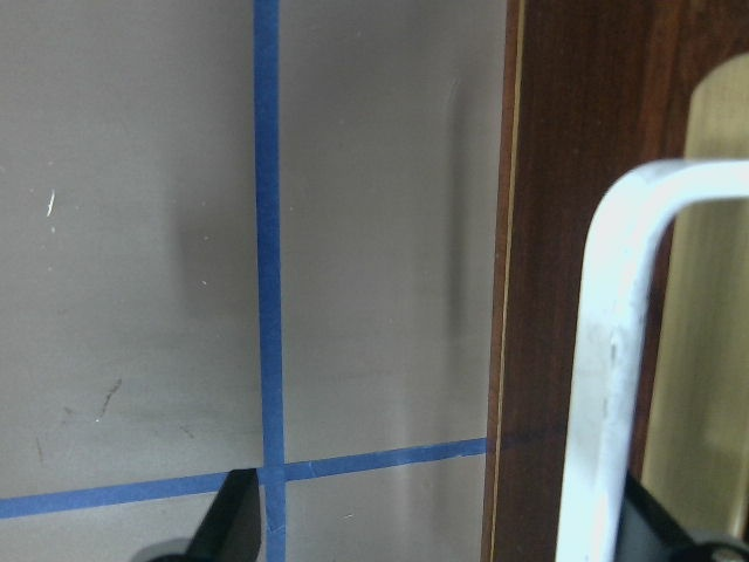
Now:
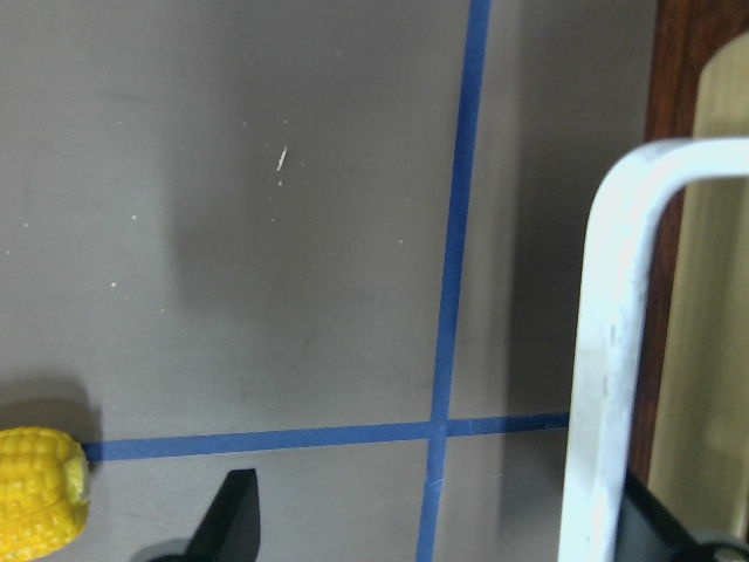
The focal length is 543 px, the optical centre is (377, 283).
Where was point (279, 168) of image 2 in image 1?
[49, 213]
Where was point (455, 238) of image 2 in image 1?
[269, 275]
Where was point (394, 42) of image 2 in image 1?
[169, 72]
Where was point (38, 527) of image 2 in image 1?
out of view
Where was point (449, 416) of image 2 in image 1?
[286, 460]
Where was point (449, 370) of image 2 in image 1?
[280, 413]
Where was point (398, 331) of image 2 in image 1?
[214, 377]
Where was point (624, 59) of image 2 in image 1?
[441, 77]
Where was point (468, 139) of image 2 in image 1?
[270, 171]
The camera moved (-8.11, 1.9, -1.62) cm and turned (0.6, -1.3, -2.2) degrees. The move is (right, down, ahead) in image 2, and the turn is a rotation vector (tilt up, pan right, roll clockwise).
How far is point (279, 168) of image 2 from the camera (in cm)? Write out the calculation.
Same point in image 1: (49, 213)
Lens distortion: small
Without the rotation = (49, 213) rotated by (-0.6, 1.3, 2.2) degrees = (69, 208)
Disparity in x = 69 − 279 = -210 px
Pixels from centre = 69 − 377 = -308 px
Depth = (focal length × move right − pixels from centre × move ahead) ÷ disparity = (543 × (-8.11) − (-308) × (-1.62)) ÷ (-210) = (-4403.73 − 498.96) ÷ (-210) = -4902.69 ÷ (-210) = 23.3 cm
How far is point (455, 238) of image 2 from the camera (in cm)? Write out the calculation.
Same point in image 1: (269, 275)
Lens distortion: small
Without the rotation = (269, 275) rotated by (-0.6, 1.3, 2.2) degrees = (282, 277)
Disparity in x = 282 − 455 = -173 px
Pixels from centre = 282 − 377 = -95 px
Depth = (focal length × move right − pixels from centre × move ahead) ÷ disparity = (543 × (-8.11) − (-95) × (-1.62)) ÷ (-173) = (-4403.73 − 153.9) ÷ (-173) = -4557.63 ÷ (-173) = 26.3 cm
